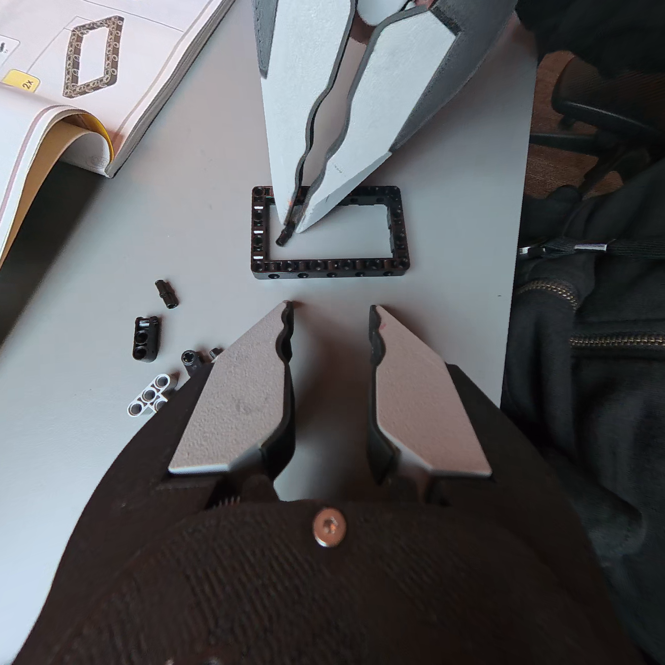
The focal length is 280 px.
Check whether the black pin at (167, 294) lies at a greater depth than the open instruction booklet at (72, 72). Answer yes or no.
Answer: no
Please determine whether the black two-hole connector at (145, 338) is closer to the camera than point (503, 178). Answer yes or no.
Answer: yes
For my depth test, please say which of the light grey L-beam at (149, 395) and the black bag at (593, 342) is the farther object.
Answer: black bag
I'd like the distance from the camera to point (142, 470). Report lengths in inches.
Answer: 2.5
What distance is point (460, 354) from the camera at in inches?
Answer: 6.1
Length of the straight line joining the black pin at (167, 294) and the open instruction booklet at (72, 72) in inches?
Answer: 6.6
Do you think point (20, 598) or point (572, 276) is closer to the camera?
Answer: point (20, 598)
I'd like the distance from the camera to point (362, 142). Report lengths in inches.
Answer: 4.9
